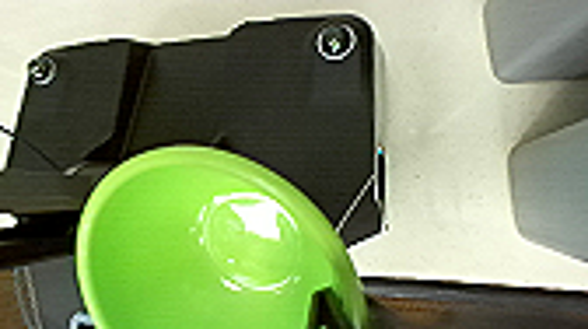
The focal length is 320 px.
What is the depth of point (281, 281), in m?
0.153
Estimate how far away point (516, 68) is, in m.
0.607
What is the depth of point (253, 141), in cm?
46.4
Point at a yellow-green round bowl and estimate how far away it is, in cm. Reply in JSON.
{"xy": [218, 253], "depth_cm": 16.1}
